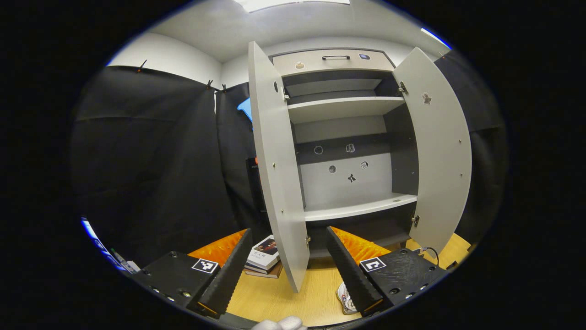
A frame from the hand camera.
the depth at the point at [310, 159], in meters? A rough figure will do.
The distance between the lens and the point at [310, 159] is 0.68 m.

How far back from the lens is the shoe cabinet at [348, 211], in meters? A rough figure will do.
The camera is separated from the shoe cabinet at [348, 211] by 0.49 m.

Which is the more faraway one, the shelves at [343, 108] or the point at [327, 197]?
In this photo, of the shelves at [343, 108] and the point at [327, 197], the more distant one is the point at [327, 197].

Does the point at [286, 108] or the point at [318, 263] sit farther from the camera?
In this photo, of the point at [286, 108] and the point at [318, 263], the more distant one is the point at [318, 263].

From where this photo was taken, how far away is the point at [260, 142], in meters? A rough figure will do.
The estimated depth of the point at [260, 142] from the camera is 0.23 m.

Is the point at [382, 174] farther from the camera than the point at [412, 144]?
Yep.

Roughly how far is the shoe cabinet at [348, 211] from the shelves at [343, 108] in the actual scene, in meters? A rough figure will do.
Going straight from the shoe cabinet at [348, 211] to the shelves at [343, 108] covers 0.45 m.

